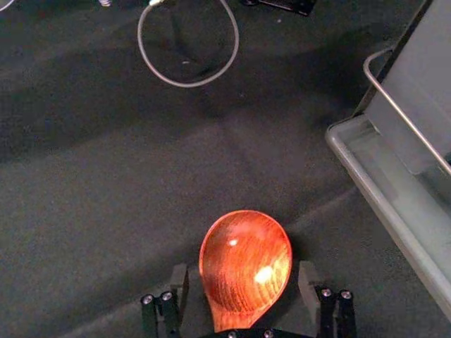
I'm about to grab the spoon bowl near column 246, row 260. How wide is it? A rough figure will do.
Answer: about 62 mm
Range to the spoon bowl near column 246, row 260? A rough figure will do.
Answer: about 192 mm
